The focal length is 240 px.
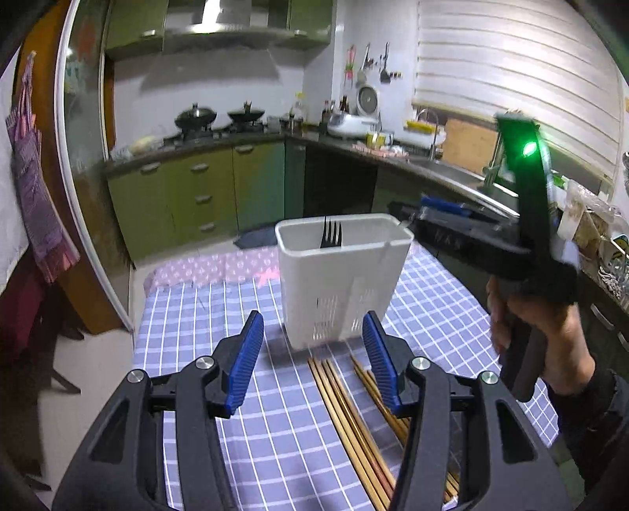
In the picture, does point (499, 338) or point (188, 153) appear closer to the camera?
point (499, 338)

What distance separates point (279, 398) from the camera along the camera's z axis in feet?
0.820

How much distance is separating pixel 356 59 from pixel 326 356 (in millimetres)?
2067

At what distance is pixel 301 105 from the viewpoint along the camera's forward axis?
1.996 meters

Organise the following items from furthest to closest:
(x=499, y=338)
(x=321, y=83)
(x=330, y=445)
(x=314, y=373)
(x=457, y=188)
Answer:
(x=321, y=83) > (x=457, y=188) > (x=314, y=373) > (x=330, y=445) > (x=499, y=338)

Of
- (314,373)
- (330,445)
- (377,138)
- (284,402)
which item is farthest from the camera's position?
(377,138)

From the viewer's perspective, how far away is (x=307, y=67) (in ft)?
5.838

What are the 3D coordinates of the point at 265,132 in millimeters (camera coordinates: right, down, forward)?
(-340, -919, 1588)

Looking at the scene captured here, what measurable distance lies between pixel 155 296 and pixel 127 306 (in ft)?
3.670

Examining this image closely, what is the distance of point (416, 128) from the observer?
1.296 m

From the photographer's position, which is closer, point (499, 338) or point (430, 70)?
point (499, 338)

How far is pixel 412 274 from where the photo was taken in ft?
1.499

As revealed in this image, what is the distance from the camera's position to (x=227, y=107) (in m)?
1.683

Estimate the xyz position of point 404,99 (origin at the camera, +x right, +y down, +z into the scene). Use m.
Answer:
(0.625, -1.072, 1.293)

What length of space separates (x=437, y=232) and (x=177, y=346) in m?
0.346

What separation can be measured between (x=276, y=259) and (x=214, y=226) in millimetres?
1408

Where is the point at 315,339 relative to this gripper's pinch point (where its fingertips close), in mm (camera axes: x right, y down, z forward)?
(4, 71, 174)

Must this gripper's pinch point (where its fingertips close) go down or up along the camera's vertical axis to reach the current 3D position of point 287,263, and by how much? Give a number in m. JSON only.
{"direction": "up", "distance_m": 0.029}

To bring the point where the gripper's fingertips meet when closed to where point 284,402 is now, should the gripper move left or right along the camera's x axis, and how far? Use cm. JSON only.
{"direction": "left", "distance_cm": 3.2}

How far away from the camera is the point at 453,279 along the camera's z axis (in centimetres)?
44.5

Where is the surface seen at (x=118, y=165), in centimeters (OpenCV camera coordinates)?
(-118.8, -56.7, 105.1)

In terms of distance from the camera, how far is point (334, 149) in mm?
1205

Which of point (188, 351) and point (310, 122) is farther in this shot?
point (310, 122)

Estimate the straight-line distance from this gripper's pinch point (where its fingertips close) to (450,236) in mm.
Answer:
105

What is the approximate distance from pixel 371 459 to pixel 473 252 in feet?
0.750

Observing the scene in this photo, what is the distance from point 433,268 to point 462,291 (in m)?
0.085

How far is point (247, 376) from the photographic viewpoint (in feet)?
0.291
